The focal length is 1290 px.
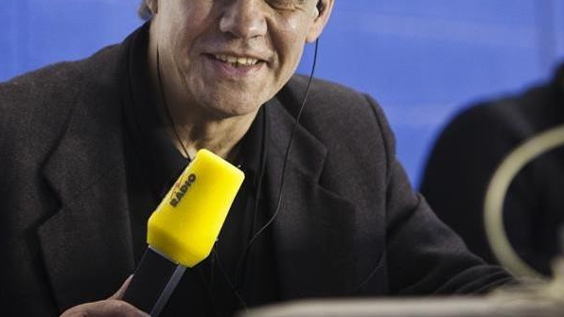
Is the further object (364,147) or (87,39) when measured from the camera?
(87,39)

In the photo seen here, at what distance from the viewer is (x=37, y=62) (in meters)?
2.41

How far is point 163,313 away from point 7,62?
0.75 meters

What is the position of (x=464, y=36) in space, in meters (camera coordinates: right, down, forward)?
(0.57, -0.38, 3.98)

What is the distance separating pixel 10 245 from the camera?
169 cm

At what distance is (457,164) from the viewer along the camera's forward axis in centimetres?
294

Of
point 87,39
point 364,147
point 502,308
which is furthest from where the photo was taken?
point 87,39

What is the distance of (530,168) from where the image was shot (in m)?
2.98

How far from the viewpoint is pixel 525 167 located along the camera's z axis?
2.98 metres

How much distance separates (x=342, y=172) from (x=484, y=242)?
33.3 inches

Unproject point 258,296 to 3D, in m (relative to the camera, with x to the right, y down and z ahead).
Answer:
(-0.03, 0.19, 1.83)

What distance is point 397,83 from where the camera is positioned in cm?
362

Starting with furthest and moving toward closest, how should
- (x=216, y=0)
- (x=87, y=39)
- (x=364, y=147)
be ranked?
(x=87, y=39), (x=364, y=147), (x=216, y=0)

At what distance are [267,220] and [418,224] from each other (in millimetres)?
287

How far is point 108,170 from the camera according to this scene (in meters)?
1.77

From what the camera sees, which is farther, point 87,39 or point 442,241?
point 87,39

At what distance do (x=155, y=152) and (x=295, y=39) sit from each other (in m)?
0.25

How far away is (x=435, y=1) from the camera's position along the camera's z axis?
12.5 feet

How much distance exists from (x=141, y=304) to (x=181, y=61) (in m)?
0.48

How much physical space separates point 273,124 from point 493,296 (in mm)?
936

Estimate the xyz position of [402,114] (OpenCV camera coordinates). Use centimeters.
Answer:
(34, -12, 363)

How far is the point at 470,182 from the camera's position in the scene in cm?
290

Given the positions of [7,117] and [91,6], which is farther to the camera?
[91,6]
